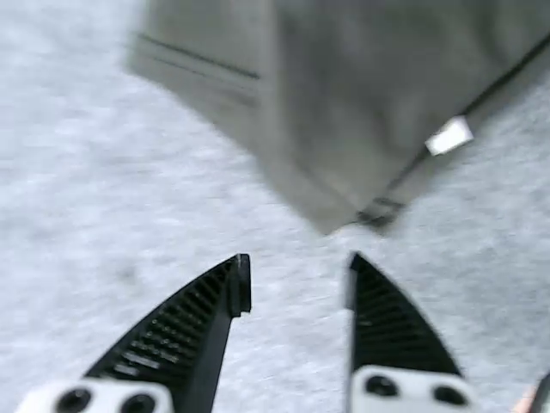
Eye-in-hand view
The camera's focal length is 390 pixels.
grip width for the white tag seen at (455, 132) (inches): 0.4
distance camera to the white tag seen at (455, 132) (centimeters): 17.2
